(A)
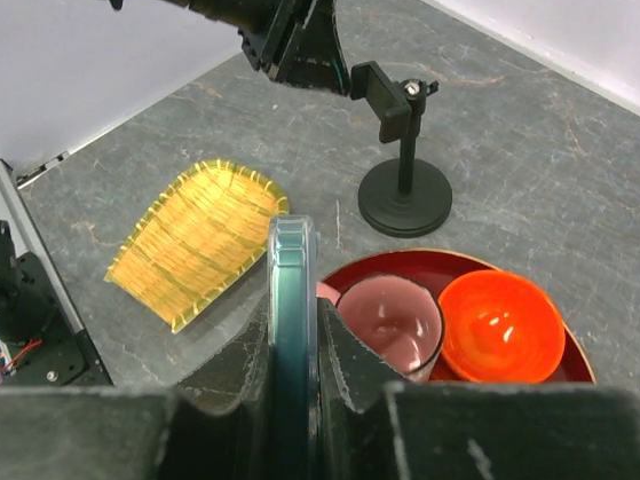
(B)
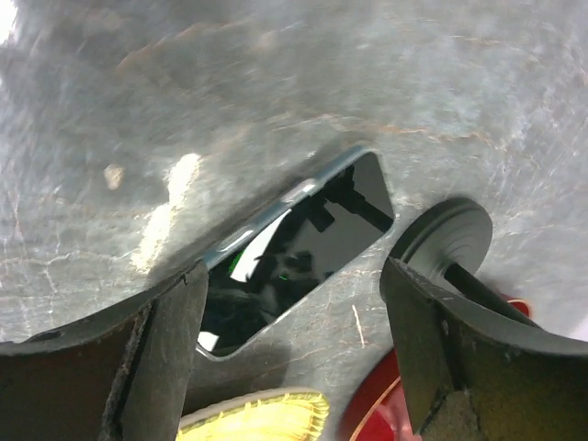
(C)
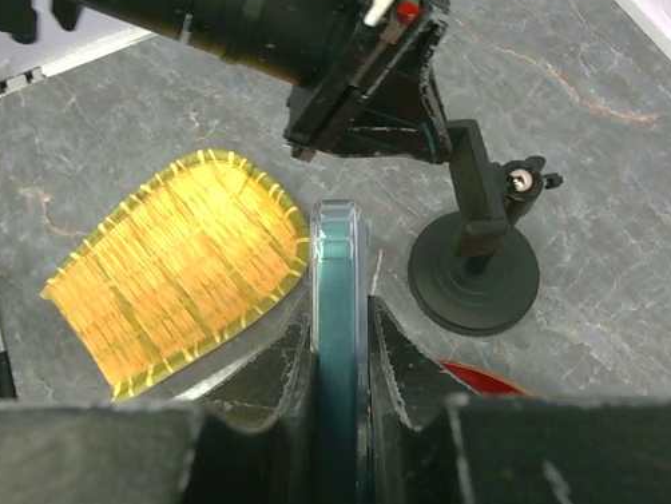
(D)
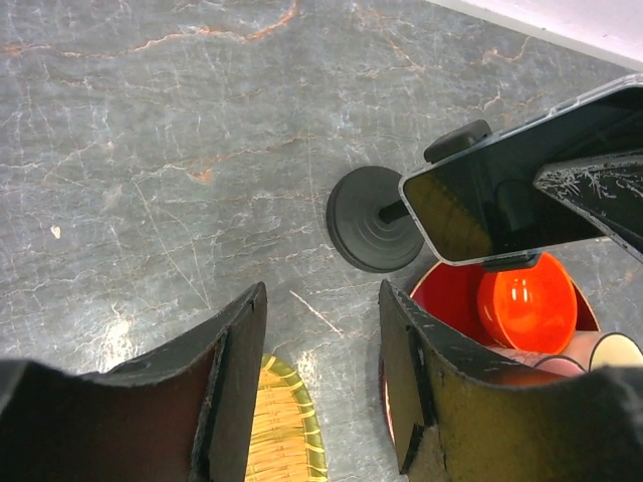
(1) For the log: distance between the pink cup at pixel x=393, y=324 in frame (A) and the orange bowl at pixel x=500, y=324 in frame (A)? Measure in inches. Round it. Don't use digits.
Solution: four inches
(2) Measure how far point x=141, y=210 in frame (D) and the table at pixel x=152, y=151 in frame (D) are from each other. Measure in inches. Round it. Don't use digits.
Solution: two inches
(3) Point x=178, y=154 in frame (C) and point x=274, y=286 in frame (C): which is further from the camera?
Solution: point x=178, y=154 in frame (C)
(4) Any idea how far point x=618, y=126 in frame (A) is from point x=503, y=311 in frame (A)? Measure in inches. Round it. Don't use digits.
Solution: thirteen inches
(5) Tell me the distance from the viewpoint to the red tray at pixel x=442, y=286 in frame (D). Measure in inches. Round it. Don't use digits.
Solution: seventeen inches
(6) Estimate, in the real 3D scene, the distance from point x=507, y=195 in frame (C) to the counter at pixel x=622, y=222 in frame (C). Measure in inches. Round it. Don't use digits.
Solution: nine inches
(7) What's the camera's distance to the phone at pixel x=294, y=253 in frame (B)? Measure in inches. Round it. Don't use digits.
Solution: eight inches
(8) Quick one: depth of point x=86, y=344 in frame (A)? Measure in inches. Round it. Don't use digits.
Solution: twenty inches
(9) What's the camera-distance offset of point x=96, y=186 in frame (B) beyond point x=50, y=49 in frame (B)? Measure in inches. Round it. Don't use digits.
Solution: one inch
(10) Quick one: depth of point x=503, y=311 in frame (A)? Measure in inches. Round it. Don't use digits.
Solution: seventeen inches
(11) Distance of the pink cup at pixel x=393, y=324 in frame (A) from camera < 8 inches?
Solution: no
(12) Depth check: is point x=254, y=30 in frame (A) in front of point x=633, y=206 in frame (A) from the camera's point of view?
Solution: yes
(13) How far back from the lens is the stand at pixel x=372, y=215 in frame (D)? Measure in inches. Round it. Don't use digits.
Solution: sixteen inches
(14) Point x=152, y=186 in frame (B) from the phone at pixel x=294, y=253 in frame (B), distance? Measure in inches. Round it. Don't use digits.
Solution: three inches
